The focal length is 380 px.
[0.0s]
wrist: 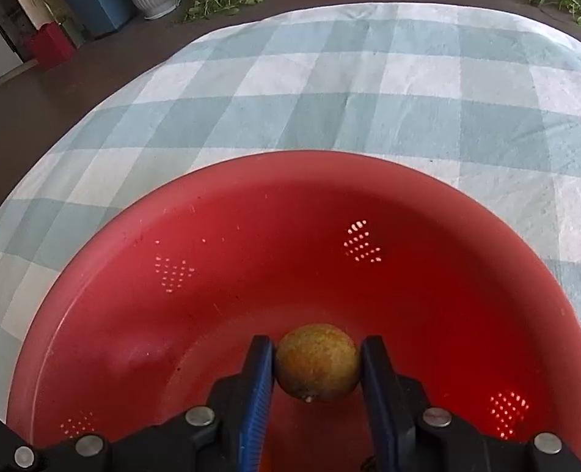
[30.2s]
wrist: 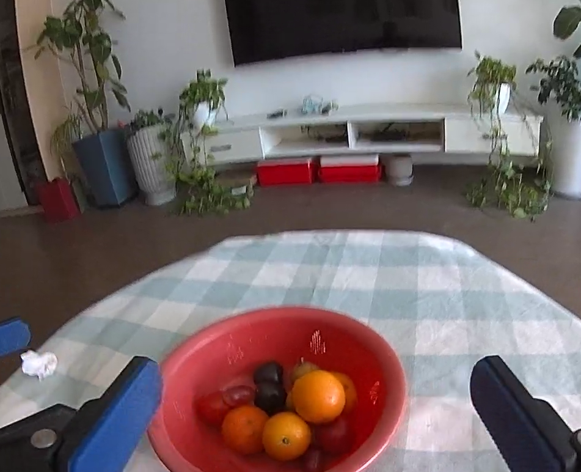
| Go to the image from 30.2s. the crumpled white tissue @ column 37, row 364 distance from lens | 35.9 cm. |
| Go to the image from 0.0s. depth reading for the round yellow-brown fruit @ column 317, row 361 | 10.5 cm. |
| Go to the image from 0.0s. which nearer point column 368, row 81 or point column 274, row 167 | Point column 274, row 167. |
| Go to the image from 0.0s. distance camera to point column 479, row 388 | 10.2 cm. |
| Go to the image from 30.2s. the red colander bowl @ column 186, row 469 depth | 19.5 cm. |
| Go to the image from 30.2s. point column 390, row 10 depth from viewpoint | 177.5 cm. |
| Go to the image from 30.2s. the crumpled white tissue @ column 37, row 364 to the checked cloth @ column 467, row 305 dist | 51.4 cm. |
